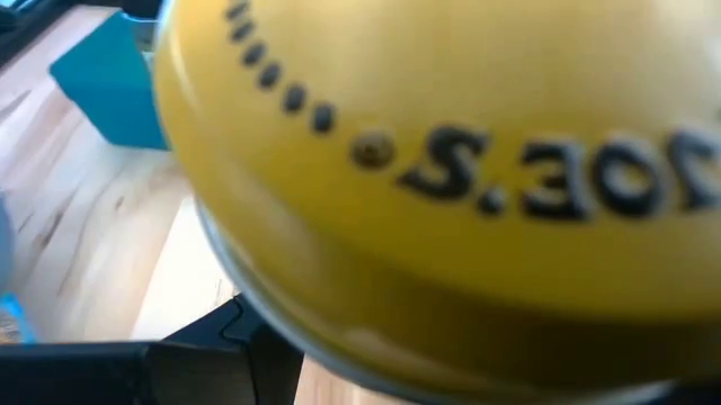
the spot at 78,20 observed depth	45 centimeters
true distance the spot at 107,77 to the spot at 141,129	7 centimeters
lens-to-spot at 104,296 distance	23 centimeters
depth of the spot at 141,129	29 centimeters
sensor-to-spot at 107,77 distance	31 centimeters
